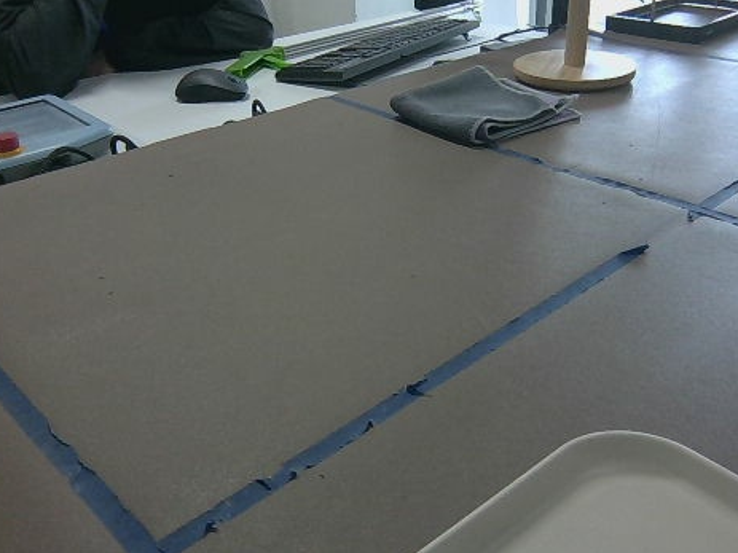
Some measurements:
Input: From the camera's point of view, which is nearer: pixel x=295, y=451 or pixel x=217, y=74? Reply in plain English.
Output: Pixel x=295, y=451 is closer to the camera.
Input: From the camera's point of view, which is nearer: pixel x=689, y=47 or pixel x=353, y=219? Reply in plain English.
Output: Pixel x=353, y=219 is closer to the camera.
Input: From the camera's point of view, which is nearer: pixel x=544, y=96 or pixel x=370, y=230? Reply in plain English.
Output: Pixel x=370, y=230 is closer to the camera.
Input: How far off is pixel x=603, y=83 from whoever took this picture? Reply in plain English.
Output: About 0.707m.
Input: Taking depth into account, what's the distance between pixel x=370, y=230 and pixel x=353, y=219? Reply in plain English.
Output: I get 0.023m.
